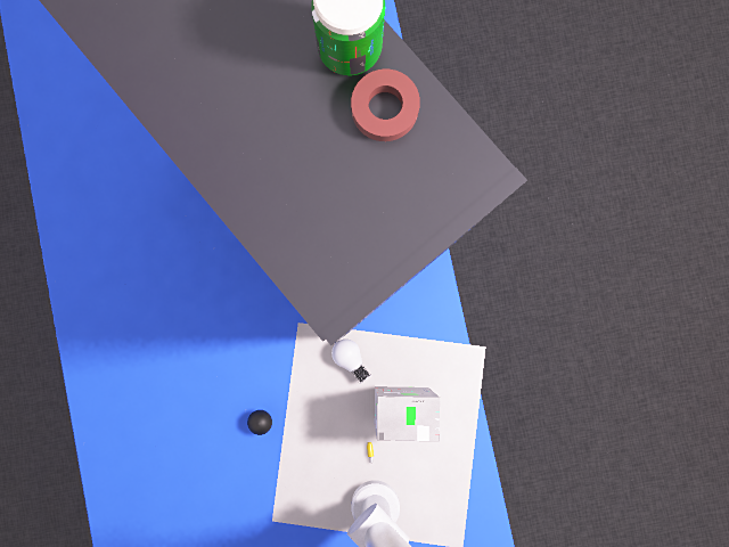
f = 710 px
The box at pixel 407,414 appears at a camera distance of 106.6 cm.
Measured from the camera, the farther of the bulb at pixel 350,358 and the spot at pixel 496,415 is the spot at pixel 496,415.
Depth comparison of the ball at pixel 260,422 and the spot at pixel 639,287: the farther is the spot at pixel 639,287.
The spot at pixel 412,393 appears at a camera distance of 111.9 cm.
